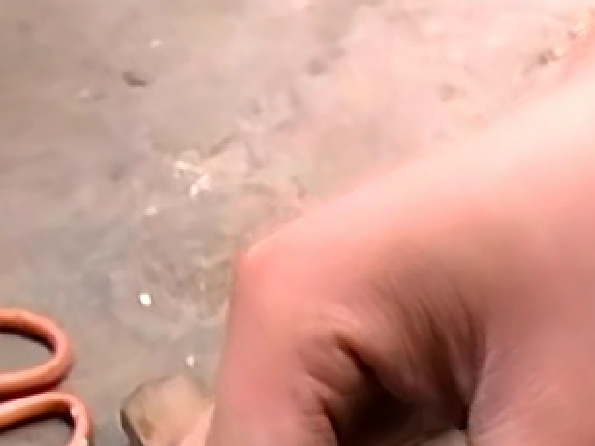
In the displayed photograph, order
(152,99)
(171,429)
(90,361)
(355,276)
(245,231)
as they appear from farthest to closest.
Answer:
(152,99) → (245,231) → (90,361) → (171,429) → (355,276)

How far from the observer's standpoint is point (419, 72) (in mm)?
757

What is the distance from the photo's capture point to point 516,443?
19.1 cm

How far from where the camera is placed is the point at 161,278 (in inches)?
24.53

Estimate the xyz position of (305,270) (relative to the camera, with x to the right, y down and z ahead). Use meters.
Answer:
(0.001, 0.008, 0.192)

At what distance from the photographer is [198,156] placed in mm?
700

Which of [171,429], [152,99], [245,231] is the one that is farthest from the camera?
[152,99]

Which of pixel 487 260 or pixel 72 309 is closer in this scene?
pixel 487 260

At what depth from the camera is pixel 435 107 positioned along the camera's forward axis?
735 millimetres

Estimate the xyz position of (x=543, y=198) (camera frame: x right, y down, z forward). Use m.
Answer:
(0.041, -0.004, 0.198)

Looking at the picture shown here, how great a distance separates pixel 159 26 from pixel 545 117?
60.4cm

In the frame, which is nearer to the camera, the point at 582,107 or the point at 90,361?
the point at 582,107

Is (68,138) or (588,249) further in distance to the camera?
(68,138)

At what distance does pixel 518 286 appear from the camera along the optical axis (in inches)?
7.59

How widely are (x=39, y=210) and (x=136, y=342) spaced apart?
0.114 meters

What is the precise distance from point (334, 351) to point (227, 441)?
2.2 cm

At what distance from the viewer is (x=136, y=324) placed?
1.972 ft

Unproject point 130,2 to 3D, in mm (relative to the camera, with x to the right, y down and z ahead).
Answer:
(-116, -153, 807)

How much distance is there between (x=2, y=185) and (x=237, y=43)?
0.193 m

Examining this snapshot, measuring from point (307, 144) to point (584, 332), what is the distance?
0.521 metres

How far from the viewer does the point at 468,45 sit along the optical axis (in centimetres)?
77.9

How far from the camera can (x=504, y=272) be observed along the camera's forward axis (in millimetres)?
193
